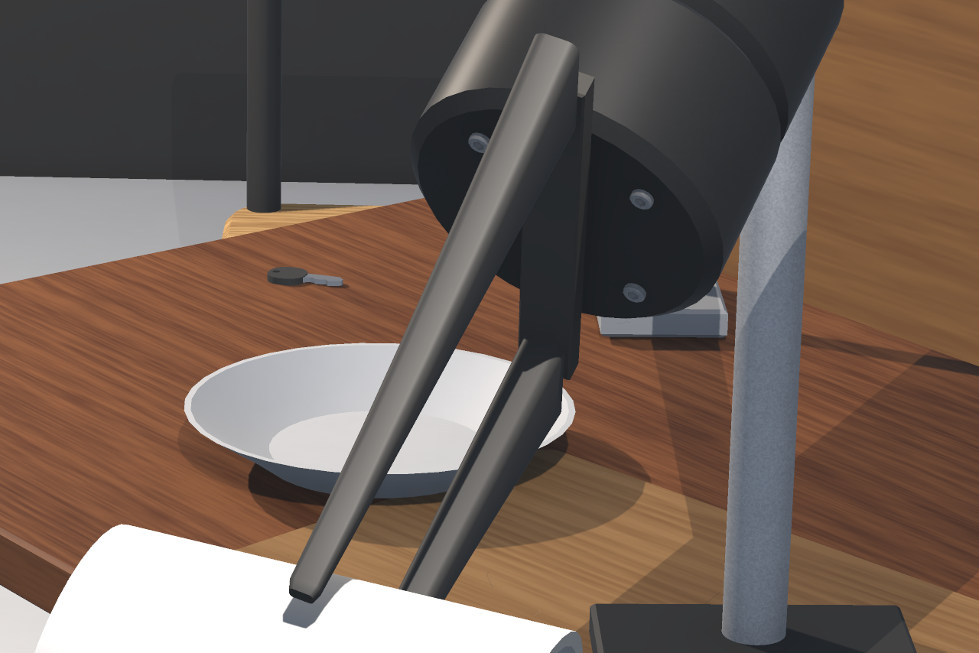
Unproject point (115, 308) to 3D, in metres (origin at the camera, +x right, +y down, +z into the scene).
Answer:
(-0.192, -0.009, 1.878)

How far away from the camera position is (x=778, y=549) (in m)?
1.426

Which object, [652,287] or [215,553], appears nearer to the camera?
[215,553]

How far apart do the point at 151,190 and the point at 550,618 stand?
3209 mm

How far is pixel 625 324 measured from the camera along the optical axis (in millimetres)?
1840

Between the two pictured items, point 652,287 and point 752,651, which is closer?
point 652,287

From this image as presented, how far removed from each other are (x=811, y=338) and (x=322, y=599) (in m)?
1.180

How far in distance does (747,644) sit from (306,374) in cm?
36.1

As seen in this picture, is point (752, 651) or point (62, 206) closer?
point (752, 651)

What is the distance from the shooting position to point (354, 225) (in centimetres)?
202.7

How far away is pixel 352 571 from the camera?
5.050 feet

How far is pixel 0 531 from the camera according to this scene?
5.196 feet

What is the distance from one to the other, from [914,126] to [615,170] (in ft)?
4.258

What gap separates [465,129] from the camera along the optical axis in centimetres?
77.1

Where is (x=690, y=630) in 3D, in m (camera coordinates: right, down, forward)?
(0.080, 0.121, 1.449)

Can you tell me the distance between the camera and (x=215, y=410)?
167.2cm

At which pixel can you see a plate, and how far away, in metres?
[330, 405], 1.717 metres

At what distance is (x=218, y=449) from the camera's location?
5.524 ft
